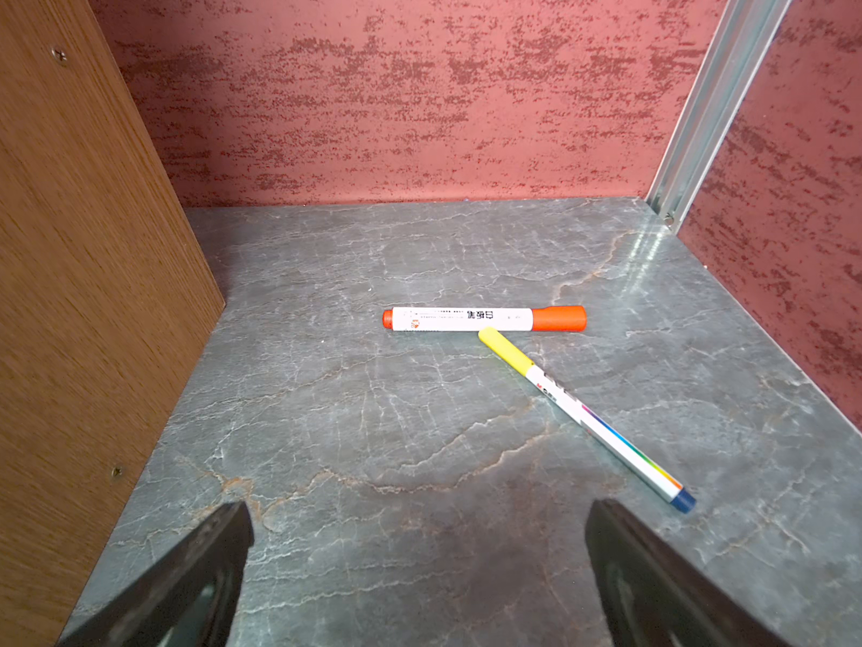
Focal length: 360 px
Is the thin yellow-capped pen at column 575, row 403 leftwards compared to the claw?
no

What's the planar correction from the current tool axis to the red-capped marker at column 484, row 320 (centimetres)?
Go 4.8 centimetres right and 2.9 centimetres down.

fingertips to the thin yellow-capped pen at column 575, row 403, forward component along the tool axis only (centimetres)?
10.8 centimetres in the pointing direction.

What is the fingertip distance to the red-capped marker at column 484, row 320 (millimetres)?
roughly 176 millimetres

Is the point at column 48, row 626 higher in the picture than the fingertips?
No.

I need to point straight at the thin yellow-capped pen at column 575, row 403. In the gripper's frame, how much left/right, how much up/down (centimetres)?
You'd move 9.4 centimetres right and 5.0 centimetres down.

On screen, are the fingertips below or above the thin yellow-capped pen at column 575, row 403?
In the 2D image, the fingertips are below the thin yellow-capped pen at column 575, row 403.

